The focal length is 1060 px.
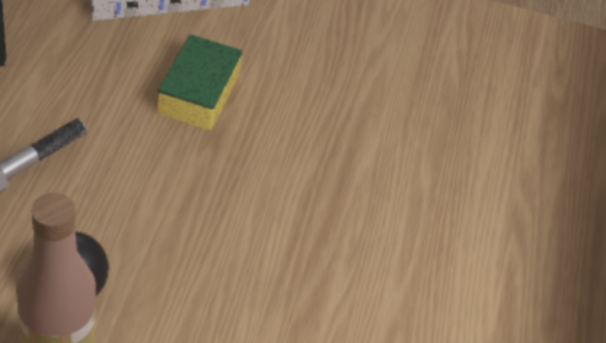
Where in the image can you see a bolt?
(25, 158)

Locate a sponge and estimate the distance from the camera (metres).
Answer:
(198, 82), 1.103 metres

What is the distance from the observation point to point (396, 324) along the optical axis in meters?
0.985

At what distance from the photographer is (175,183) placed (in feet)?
3.465

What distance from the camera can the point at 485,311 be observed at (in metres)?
1.012

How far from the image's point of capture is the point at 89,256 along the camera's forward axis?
90.4 centimetres

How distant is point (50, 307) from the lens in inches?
30.01
